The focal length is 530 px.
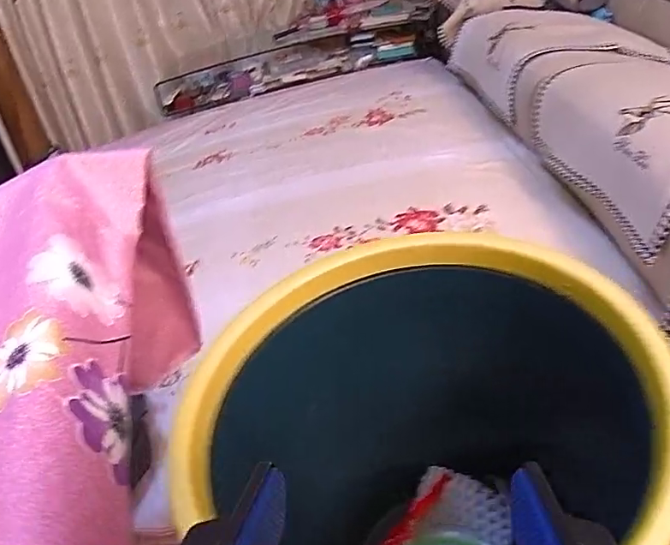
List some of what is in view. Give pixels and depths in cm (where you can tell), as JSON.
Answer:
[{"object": "yellow-rimmed dark bin", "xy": [436, 266], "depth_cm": 30.6}, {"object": "foam net", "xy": [471, 501]}]

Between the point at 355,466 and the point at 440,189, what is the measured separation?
1035 mm

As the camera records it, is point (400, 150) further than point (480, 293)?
Yes

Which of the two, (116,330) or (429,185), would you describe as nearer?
(116,330)

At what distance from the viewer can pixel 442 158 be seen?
1458mm

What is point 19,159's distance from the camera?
94.72 inches

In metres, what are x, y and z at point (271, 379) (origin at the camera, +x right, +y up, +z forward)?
(-0.037, -0.060, 0.296)

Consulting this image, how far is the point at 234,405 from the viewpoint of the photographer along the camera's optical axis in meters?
0.271

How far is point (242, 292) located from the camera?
114.6cm

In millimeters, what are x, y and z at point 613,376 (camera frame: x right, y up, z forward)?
(141, -50, 237)

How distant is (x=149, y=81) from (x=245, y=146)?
1.248 meters

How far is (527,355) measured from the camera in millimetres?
302

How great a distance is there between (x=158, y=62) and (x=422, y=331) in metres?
2.819

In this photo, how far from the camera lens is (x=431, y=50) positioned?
7.396ft

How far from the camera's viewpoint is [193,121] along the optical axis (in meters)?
2.286

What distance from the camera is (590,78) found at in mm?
1048

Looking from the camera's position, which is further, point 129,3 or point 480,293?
point 129,3

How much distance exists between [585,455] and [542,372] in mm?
58
